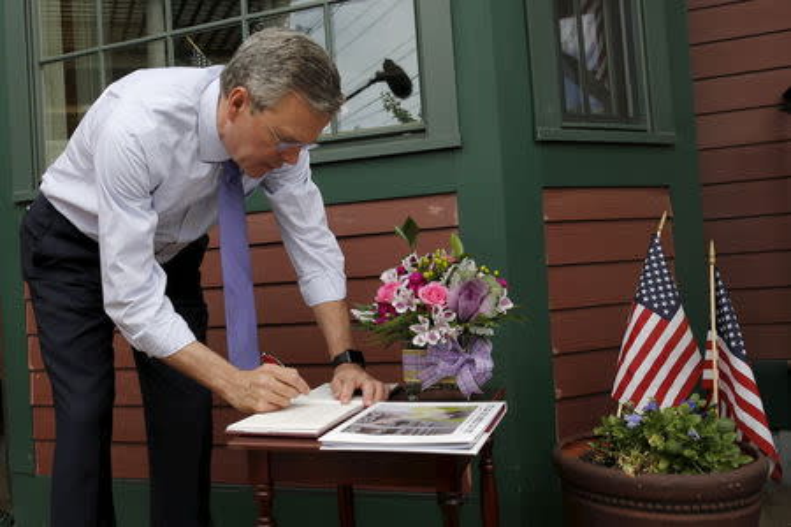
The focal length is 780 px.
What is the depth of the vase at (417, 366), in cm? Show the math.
Opposite edges: (399, 383), (455, 384)
Real size ≈ 14.6 cm
Apparent size = √((455 - 399)² + (384 - 383)²) = 56 px
Distance from the camera = focal length × real size / apparent size = 780 × 14.6 / 56 = 203.4 cm
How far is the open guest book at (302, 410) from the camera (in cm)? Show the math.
Opposite edges: (226, 431), (363, 404)
Real size ≈ 30.9 cm
Apparent size = √((363 - 226)² + (431 - 404)²) = 140 px
Distance from the camera = focal length × real size / apparent size = 780 × 30.9 / 140 = 172.2 cm
